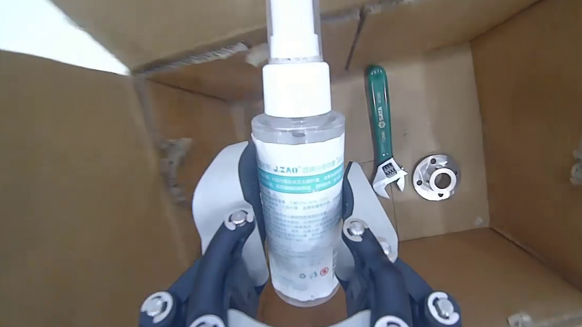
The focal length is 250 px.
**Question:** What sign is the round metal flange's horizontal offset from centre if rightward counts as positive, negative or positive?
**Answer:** positive

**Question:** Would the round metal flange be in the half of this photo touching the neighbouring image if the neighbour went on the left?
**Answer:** no

